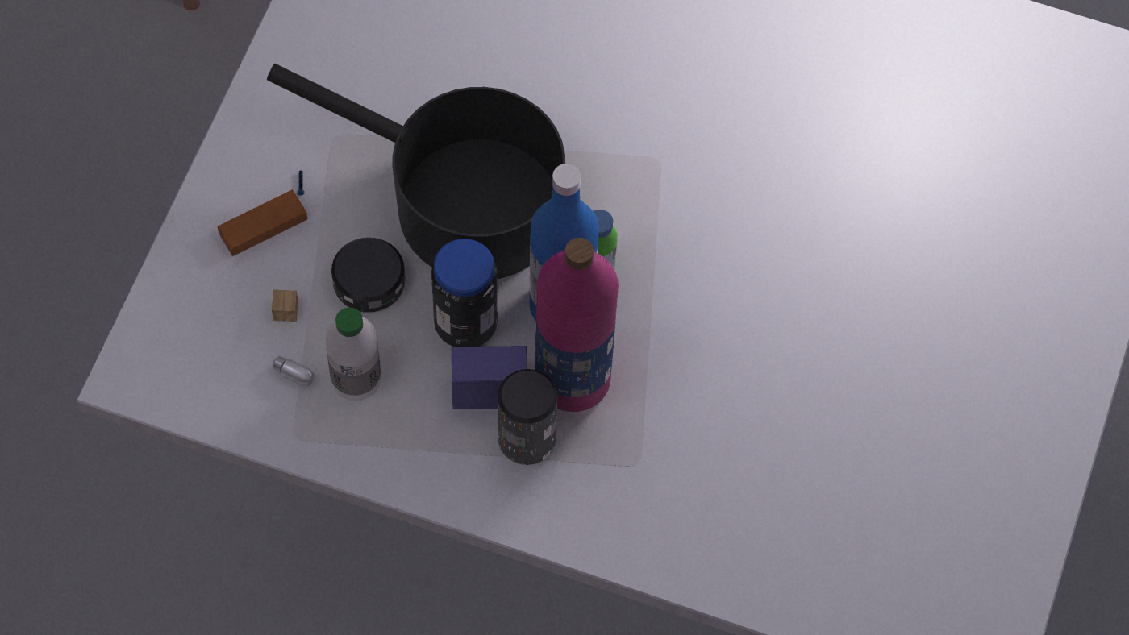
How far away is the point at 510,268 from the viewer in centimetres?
311.4

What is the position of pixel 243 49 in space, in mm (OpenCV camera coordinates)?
(-526, -439, 4350)

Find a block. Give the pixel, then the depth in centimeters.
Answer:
[262,222], 313.4 centimeters

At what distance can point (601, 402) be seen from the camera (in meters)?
3.06

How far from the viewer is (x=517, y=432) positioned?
294.2cm

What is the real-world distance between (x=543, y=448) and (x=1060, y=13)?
0.89 metres

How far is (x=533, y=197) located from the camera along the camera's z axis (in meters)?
3.17

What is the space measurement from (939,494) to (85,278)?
1655 millimetres

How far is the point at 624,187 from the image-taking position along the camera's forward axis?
3188mm

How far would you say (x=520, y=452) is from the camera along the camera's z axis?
298.8cm

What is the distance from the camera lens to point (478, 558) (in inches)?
155.76

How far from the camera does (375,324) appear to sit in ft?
10.16

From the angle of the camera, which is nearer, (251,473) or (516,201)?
(516,201)

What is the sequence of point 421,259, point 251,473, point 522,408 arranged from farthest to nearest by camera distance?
1. point 251,473
2. point 421,259
3. point 522,408

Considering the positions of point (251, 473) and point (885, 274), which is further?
point (251, 473)

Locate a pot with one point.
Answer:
(460, 166)

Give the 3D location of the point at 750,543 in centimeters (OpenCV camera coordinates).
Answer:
(20.9, 25.4, 298.4)

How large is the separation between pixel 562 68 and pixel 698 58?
16.9 cm

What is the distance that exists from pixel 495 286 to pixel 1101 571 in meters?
1.37
